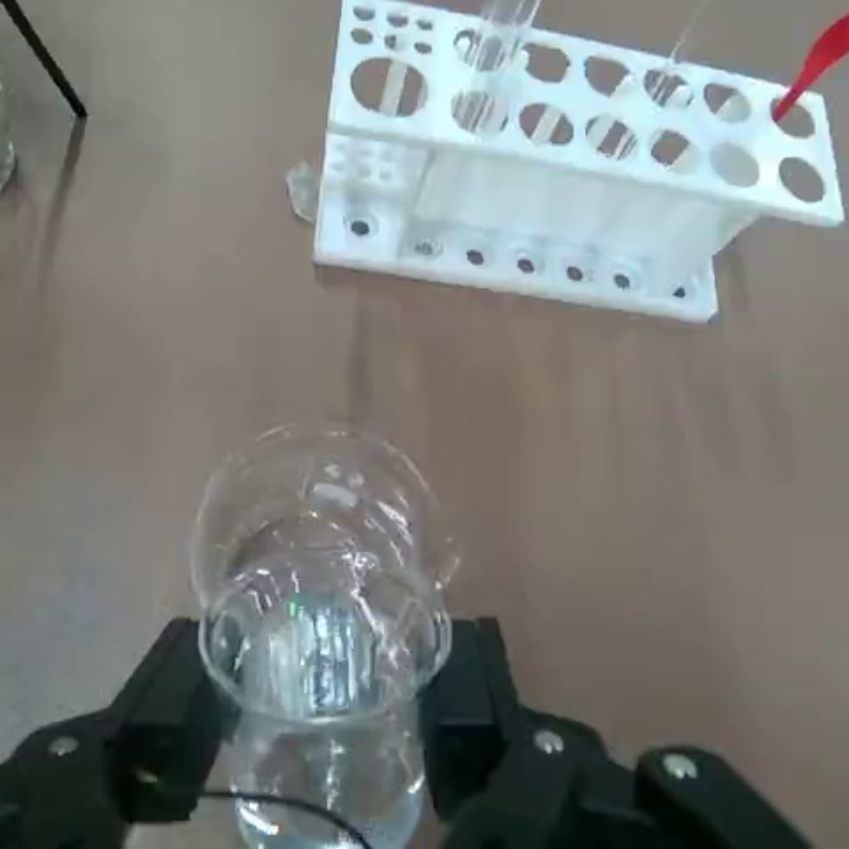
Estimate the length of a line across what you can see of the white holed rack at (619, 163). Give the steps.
Actual size ≈ 22.1 cm
Edges: (327, 128), (843, 208)
Size in pixels = sqrt((843 - 327)^2 + (208 - 128)^2) = 522 px
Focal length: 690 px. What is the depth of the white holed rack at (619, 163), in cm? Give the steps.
Distance from the camera = focal length * actual size / size in pixels = 690 * 22.1 / 522 = 29.2 cm
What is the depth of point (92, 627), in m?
0.278
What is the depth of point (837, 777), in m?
0.307
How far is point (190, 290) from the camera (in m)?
0.333
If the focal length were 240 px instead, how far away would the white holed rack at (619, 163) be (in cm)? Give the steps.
Distance from the camera = focal length * actual size / size in pixels = 240 * 22.1 / 522 = 10.2 cm
